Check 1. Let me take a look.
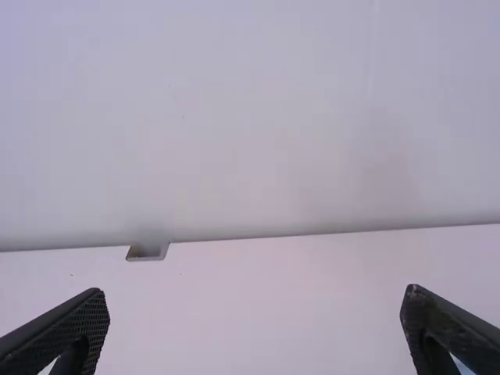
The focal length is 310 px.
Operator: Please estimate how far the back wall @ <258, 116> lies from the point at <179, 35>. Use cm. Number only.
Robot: 11.8
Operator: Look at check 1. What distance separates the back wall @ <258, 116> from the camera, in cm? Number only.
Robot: 35.6
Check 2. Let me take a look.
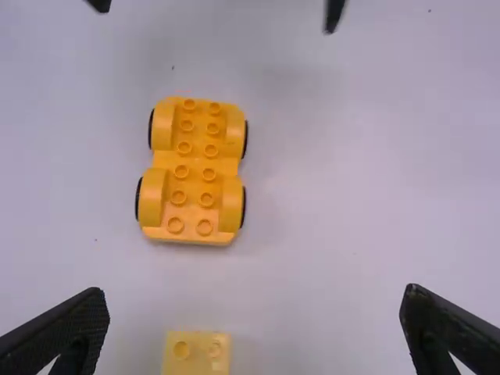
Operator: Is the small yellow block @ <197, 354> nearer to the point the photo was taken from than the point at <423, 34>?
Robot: yes
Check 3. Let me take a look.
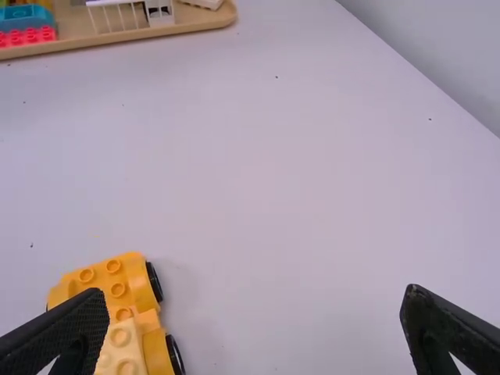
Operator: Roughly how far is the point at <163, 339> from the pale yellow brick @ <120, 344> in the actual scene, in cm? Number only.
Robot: 2.3
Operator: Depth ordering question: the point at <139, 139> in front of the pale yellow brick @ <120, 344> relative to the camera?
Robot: no
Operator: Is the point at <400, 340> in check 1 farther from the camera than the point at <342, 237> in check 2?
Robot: yes
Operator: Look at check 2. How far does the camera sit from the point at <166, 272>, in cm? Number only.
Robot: 17.7
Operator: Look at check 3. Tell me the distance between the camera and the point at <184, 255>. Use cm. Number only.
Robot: 22.3
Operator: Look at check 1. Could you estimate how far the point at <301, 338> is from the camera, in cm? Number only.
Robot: 33.9
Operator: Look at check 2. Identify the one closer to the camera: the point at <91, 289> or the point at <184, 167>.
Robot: point at <91, 289>
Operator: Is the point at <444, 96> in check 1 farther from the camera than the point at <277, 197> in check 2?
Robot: yes
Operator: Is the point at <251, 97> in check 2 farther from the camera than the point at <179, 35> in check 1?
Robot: no
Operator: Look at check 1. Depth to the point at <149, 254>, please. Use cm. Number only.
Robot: 50.2
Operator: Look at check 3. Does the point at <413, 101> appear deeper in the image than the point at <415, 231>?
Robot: yes
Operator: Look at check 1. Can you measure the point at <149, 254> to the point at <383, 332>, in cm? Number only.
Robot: 35.9
